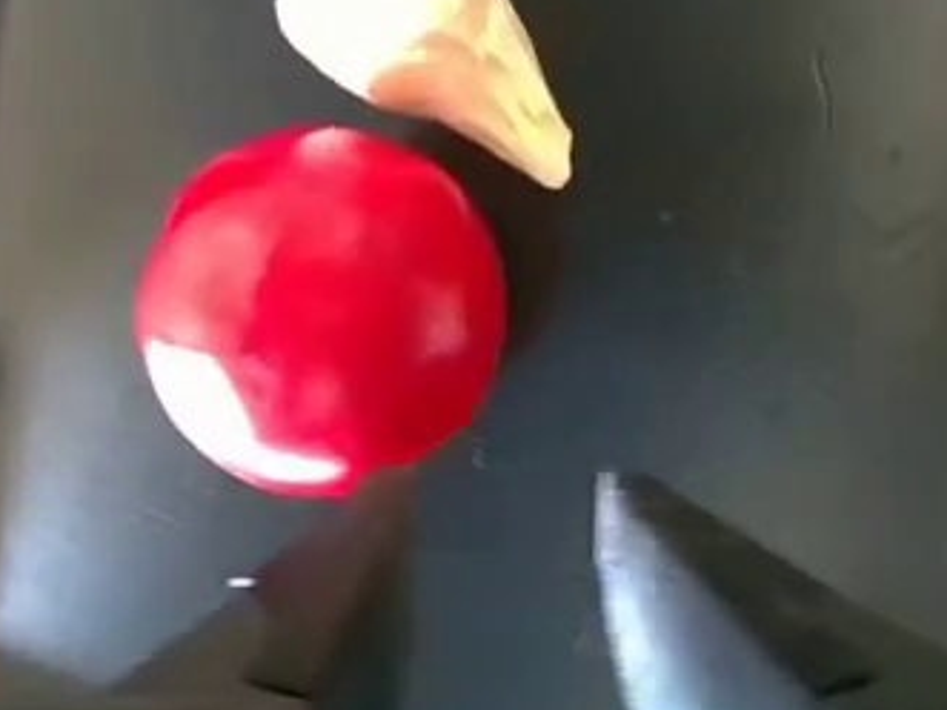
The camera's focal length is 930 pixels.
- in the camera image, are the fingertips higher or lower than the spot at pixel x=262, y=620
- The fingertips are higher in the camera image.
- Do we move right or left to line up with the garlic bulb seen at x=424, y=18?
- That's left.
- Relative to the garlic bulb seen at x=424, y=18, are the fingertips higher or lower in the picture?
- In the picture, the fingertips appear lower than the garlic bulb seen at x=424, y=18.
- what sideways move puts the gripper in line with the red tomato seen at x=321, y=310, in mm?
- 27 millimetres to the left, approximately.
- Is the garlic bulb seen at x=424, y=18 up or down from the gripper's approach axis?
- It's up in the gripper's frame.
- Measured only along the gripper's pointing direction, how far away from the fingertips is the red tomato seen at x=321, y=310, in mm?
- About 37 millimetres along the axis.
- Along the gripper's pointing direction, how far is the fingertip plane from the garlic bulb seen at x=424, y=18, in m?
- Approx. 0.07 metres.
